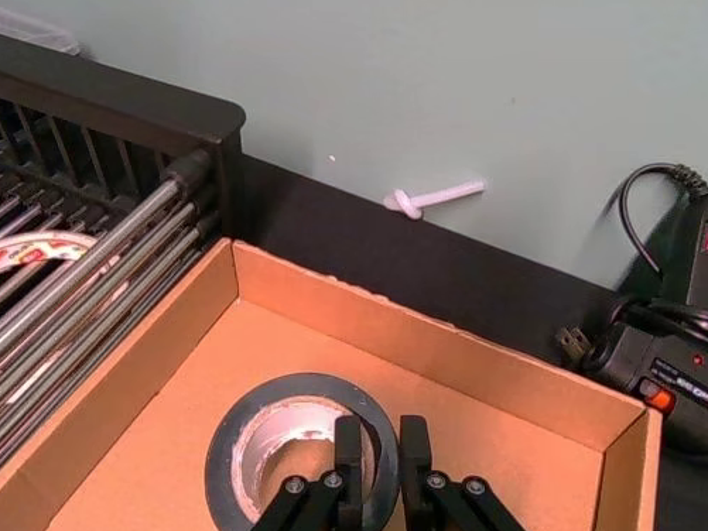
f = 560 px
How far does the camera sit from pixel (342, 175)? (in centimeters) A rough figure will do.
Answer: around 37 cm
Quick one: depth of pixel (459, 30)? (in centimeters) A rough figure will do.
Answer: around 27 cm
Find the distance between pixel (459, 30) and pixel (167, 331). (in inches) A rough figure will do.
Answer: around 8 in
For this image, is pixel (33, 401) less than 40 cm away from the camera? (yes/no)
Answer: yes
